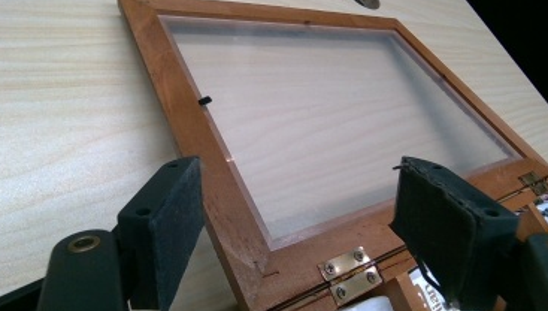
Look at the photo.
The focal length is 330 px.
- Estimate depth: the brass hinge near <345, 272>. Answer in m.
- 0.122 meters
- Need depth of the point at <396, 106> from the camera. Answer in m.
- 0.280 meters
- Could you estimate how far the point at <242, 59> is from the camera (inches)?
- 9.0 inches
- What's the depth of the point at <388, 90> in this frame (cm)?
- 28.8 centimeters
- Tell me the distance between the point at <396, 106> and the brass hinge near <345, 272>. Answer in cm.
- 19.6 centimeters
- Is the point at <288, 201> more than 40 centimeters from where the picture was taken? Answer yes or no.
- no
